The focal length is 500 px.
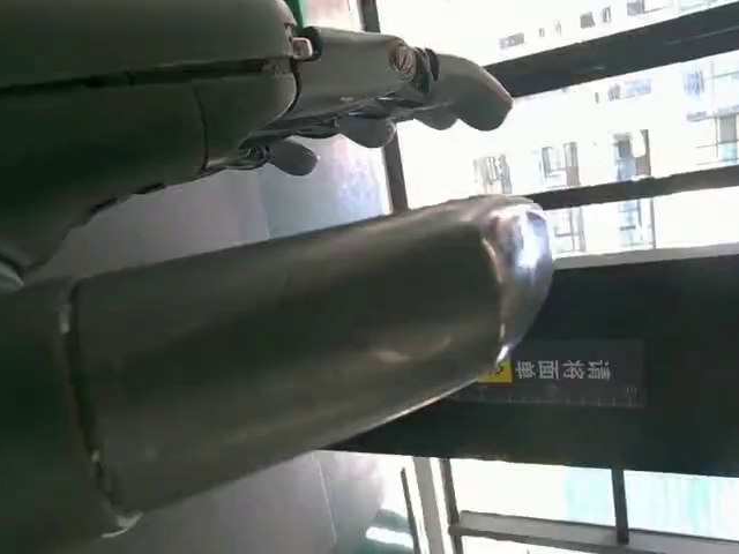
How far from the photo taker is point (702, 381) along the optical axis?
0.260m

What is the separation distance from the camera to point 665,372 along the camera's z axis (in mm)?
266

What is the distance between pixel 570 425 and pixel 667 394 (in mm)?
55

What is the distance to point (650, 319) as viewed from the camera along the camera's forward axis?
0.866 feet

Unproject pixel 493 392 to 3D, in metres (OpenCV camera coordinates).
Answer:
(0.076, 0.072, 0.305)

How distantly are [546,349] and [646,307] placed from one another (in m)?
0.057

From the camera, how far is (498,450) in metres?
0.312

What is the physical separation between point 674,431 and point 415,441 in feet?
0.504

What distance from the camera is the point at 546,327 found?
0.936ft

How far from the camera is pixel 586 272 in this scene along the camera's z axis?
0.273m

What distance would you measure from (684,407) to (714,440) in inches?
0.89

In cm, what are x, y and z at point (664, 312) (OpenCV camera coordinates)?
(15.6, 1.9, 26.1)

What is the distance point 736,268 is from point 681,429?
9.2 cm

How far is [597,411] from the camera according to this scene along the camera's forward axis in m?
0.284

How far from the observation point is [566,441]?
294 millimetres

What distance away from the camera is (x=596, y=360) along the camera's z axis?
0.914ft

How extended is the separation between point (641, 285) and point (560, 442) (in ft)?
0.345

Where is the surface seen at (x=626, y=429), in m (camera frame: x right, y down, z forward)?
(0.146, 0.087, 0.279)
